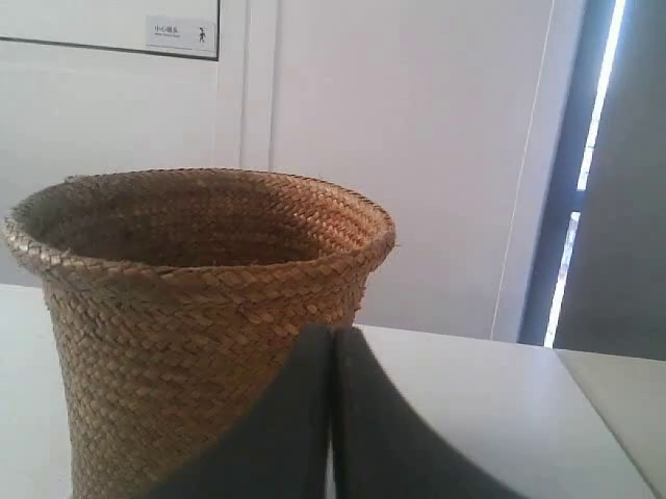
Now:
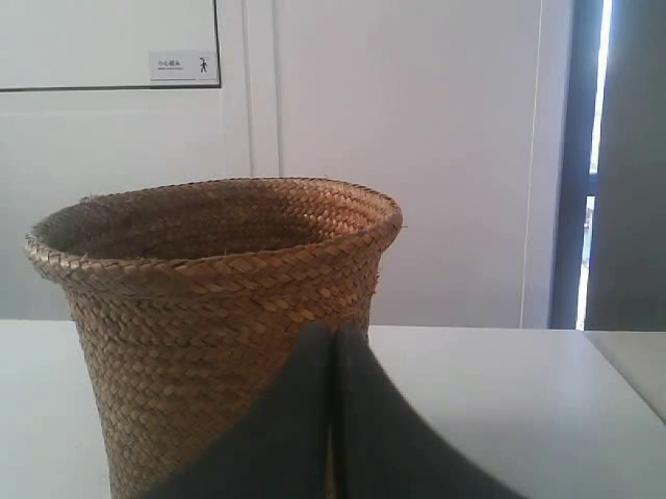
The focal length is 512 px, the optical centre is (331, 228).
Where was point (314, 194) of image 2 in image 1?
[307, 194]
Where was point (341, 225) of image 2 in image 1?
[331, 229]
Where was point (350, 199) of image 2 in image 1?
[343, 204]
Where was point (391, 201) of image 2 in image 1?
[386, 214]
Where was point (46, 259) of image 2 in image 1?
[25, 249]
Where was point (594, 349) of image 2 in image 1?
[563, 369]
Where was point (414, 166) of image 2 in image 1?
[406, 165]
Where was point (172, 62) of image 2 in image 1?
[169, 29]
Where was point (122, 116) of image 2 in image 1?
[112, 80]
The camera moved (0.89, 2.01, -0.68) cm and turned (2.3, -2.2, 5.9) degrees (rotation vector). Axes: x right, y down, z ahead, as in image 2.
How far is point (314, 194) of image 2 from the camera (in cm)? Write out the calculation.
Match in image 1: (307, 194)
Lens distortion: small
Corrected for the turn = (307, 194) rotated by (-2.3, 2.2, -5.9) degrees = (324, 216)
Disparity in y = 216 - 194 = 22 px
Pixels from centre = 216 - 228 = -12 px
Depth = (focal length · move down - pixels from centre · move ahead) / disparity = (512 · 2.01 - (-12) · (-0.68)) / 22 = (1029.12 - 8.16) / 22 = 1020.96 / 22 = 46.4 cm
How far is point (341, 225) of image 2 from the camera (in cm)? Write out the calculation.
Match in image 1: (331, 229)
Lens distortion: small
Corrected for the turn = (331, 229) rotated by (-2.3, 2.2, -5.9) degrees = (352, 249)
Disparity in y = 249 - 225 = 24 px
Pixels from centre = 249 - 228 = 21 px
Depth = (focal length · move down - pixels from centre · move ahead) / disparity = (512 · 2.01 - 21 · (-0.68)) / 24 = (1029.12 - (-14.28)) / 24 = 1043.4 / 24 = 43.5 cm
